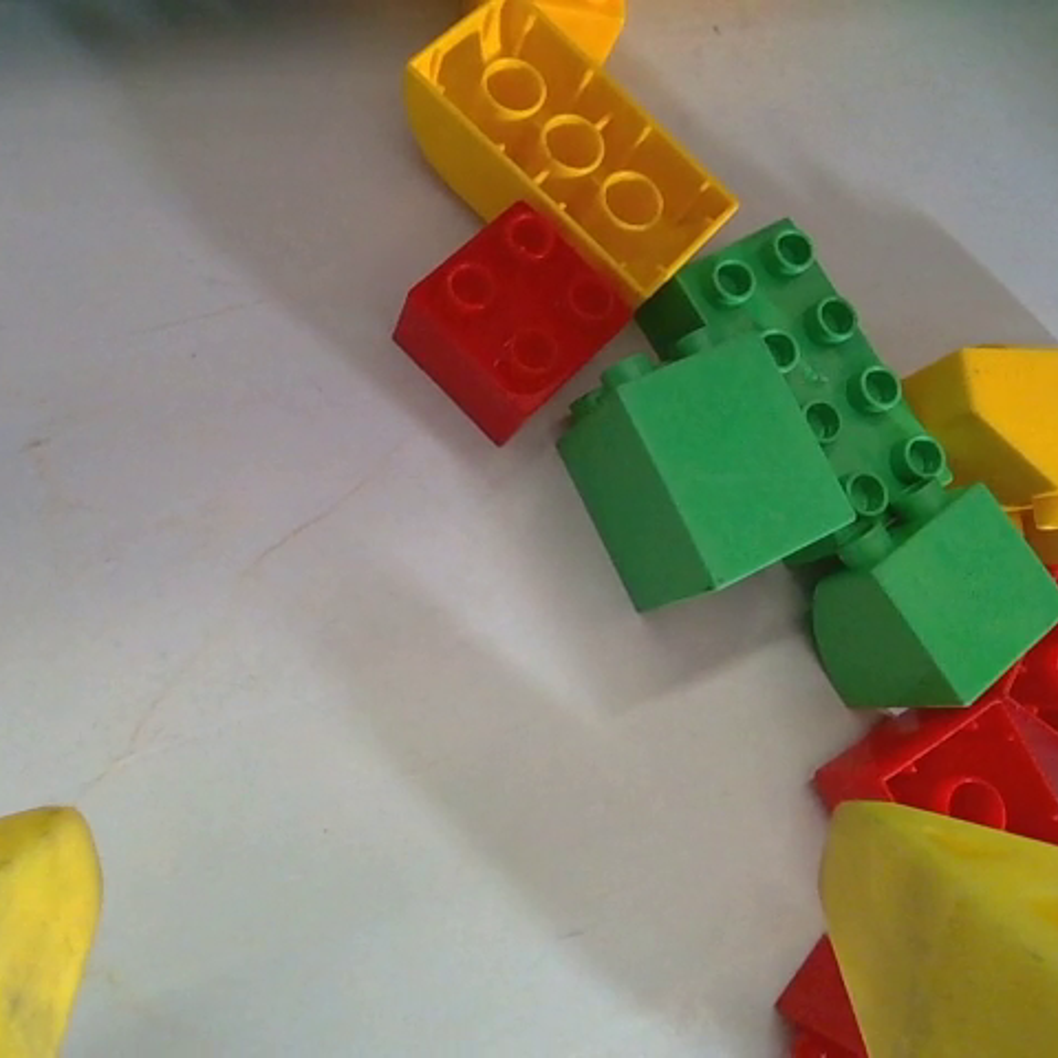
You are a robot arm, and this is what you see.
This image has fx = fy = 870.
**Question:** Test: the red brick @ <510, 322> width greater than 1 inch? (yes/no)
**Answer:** yes

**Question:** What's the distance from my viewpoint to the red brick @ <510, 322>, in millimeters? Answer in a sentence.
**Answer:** The depth of the red brick @ <510, 322> is 159 millimeters.

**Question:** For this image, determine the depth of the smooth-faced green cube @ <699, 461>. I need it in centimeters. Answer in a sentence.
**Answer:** The smooth-faced green cube @ <699, 461> has a depth from the camera of 14.8 centimeters.

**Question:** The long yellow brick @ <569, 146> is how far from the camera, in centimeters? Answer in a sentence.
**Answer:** The long yellow brick @ <569, 146> is at a depth of 17.2 centimeters.

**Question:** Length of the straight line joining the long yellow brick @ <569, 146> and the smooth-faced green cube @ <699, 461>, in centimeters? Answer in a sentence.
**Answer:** The long yellow brick @ <569, 146> and the smooth-faced green cube @ <699, 461> are 7.1 centimeters apart.

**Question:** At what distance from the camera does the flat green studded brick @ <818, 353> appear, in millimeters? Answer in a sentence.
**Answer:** Measured from the camera, the flat green studded brick @ <818, 353> is 172 millimeters away.

